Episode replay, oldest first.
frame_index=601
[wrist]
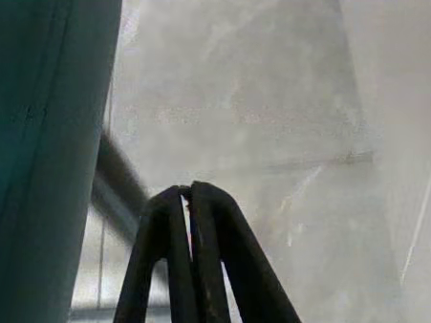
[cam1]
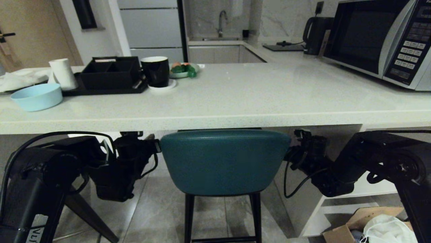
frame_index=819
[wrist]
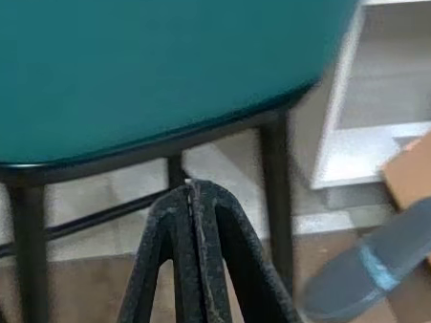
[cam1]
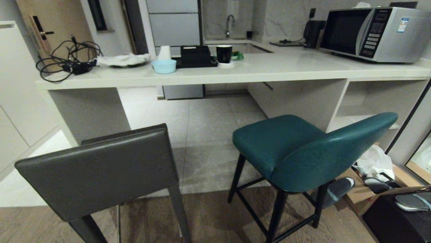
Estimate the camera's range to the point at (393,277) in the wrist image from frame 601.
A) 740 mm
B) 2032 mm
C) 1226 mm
A) 740 mm
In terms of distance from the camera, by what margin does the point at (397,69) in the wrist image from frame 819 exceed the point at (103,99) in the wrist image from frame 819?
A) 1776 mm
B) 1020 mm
B) 1020 mm
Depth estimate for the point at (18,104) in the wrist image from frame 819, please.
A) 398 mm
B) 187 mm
A) 398 mm
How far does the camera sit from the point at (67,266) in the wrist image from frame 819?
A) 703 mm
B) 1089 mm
B) 1089 mm
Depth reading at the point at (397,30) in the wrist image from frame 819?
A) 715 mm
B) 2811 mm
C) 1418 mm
C) 1418 mm
